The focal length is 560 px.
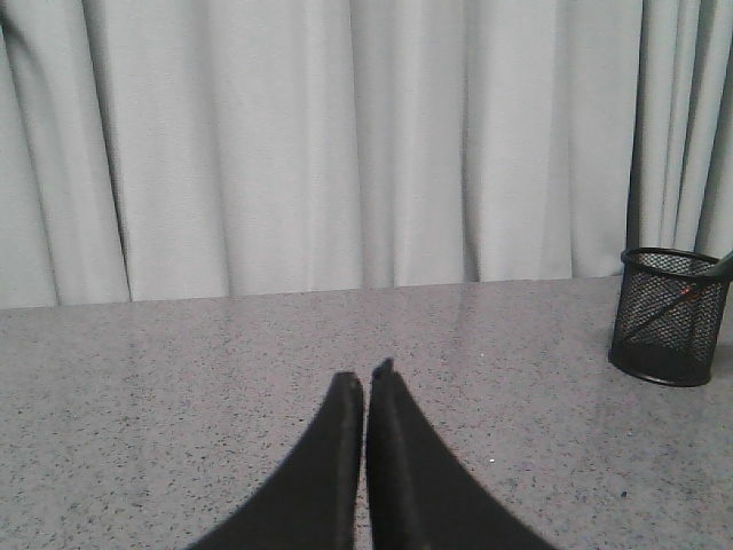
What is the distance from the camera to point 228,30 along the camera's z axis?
0.594 m

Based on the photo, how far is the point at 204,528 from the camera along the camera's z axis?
30.7 centimetres

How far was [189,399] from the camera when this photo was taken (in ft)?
1.420

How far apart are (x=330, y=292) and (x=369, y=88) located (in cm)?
23.8

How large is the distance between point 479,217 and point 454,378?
29.0cm

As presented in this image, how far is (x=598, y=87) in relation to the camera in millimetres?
708

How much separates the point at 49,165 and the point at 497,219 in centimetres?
49.9

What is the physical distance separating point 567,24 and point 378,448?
67.4cm

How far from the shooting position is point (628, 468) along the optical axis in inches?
14.42

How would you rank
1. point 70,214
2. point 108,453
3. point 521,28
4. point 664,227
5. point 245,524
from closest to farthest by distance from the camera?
point 245,524 < point 108,453 < point 70,214 < point 521,28 < point 664,227

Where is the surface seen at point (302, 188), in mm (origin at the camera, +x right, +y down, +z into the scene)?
(-72, -71, 631)

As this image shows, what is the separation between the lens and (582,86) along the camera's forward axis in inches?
27.72

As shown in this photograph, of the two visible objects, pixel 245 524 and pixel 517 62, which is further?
pixel 517 62

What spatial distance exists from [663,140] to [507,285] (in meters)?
0.282

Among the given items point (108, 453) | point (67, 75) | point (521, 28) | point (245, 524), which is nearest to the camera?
point (245, 524)

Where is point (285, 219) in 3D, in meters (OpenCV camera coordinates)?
(-0.093, -0.038, 0.645)

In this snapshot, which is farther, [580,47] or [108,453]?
[580,47]

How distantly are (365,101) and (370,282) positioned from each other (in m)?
0.217

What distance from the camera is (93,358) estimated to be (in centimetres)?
49.5

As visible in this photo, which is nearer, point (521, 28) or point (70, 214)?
point (70, 214)

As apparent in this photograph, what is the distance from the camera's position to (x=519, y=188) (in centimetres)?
69.4

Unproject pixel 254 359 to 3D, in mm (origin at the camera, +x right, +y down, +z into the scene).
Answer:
(-99, 94, 498)

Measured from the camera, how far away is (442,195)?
2.216 feet
